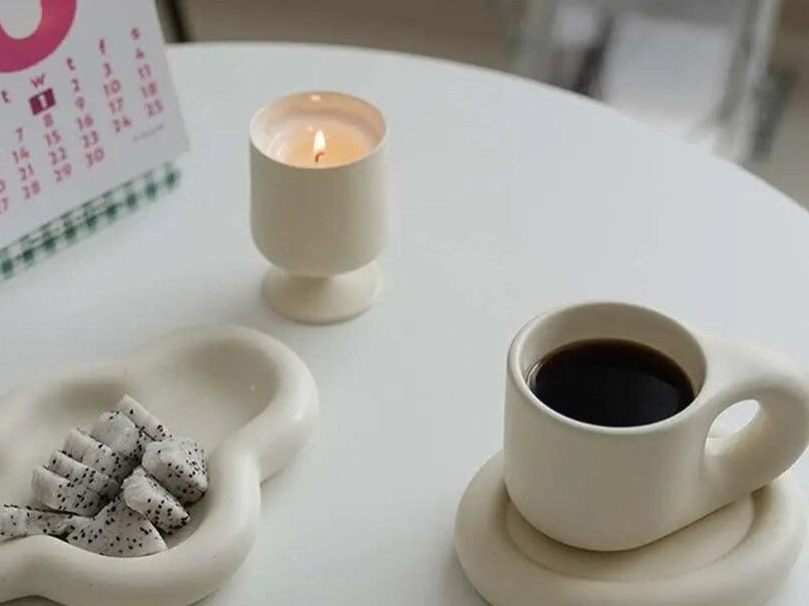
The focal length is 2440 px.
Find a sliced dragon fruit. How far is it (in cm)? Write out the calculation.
Position in the image: (118, 533)
Opposite edges: (71, 531), (161, 535)
Span in the image = √((161 − 71)² + (535 − 531)²) = 90 px
Real span ≈ 3.4 cm
Distance from the camera = focal length × real span / span in the image = 2440 × 3.4 / 90 = 92.2 cm
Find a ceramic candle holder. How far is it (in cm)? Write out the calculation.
Position in the image: (320, 205)
Opposite edges: (316, 93), (322, 322)
Span in the image = √((322 − 316)² + (322 − 93)²) = 229 px
Real span ≈ 9.6 cm
Distance from the camera = focal length × real span / span in the image = 2440 × 9.6 / 229 = 102.3 cm
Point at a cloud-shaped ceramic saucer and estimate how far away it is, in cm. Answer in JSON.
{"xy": [20, 434], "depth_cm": 97.5}
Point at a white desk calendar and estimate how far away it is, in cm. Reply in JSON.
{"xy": [4, 40], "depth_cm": 105.2}
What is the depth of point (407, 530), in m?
0.94
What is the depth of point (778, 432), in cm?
89.4
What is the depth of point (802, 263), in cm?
104.5
